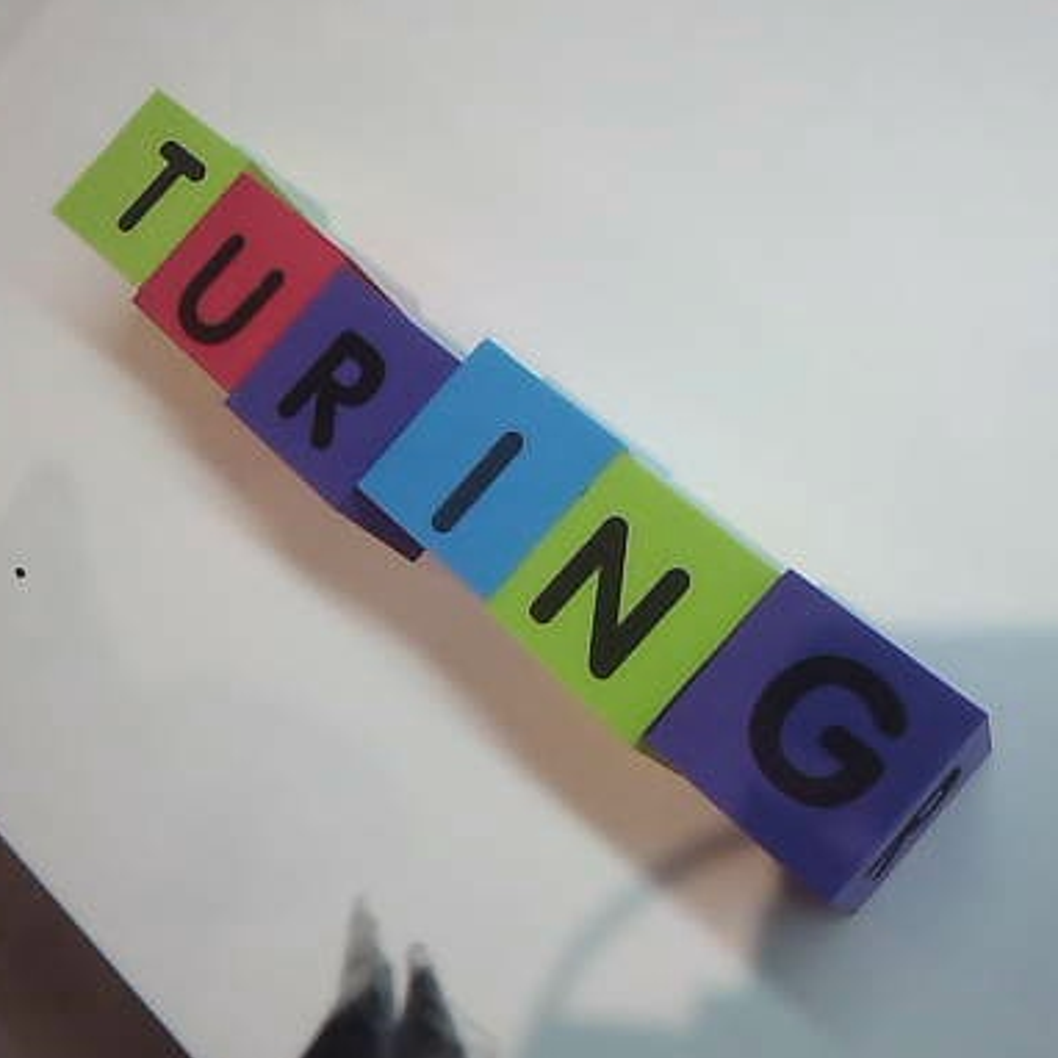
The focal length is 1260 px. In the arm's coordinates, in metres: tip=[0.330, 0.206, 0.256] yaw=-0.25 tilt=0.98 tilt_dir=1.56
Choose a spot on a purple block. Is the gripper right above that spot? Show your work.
Purple block: at (812, 727)
Spot straight below the gripper: (805, 1012)
Error right in the image ≈ 0.013 m
Error up in the image ≈ 0.055 m
Image right, in the arm's axes = (cos(yaw), sin(yaw)) = (cos(-0.25), sin(-0.25)) = (0.969, -0.247)
Image up, in the arm's axes = (-sin(yaw), cos(yaw)) = (0.247, 0.969)
Move = error right · image right + error up · image up = 0.013 · (0.969, -0.247) + 0.055 · (0.247, 0.969) = (0.026, 0.050) m
New position = tip + move = (0.330, 0.206) + (0.026, 0.050) = (0.356, 0.256) m
Length of the move = √(0.026² + 0.050²) = 0.056 m
Lined up (within 0.02 m)? 0.056 ≥ 0.02, so no
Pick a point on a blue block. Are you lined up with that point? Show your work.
Blue block: at (499, 455)
Spot straight below the gripper: (805, 1012)
Error right in the image ≈ -0.058 m
Error up in the image ≈ 0.126 m
Image right, in the arm's axes = (cos(yaw), sin(yaw)) = (cos(-0.25), sin(-0.25)) = (0.969, -0.247)
Image up, in the arm's axes = (-sin(yaw), cos(yaw)) = (0.247, 0.969)
Move = error right · image right + error up · image up = -0.058 · (0.969, -0.247) + 0.126 · (0.247, 0.969) = (-0.025, 0.136) m
New position = tip + move = (0.330, 0.206) + (-0.025, 0.136) = (0.305, 0.342) m
Length of the move = √((-0.025)² + 0.136²) = 0.138 m
Lined up (within 0.02 m)? 0.138 ≥ 0.02, so no
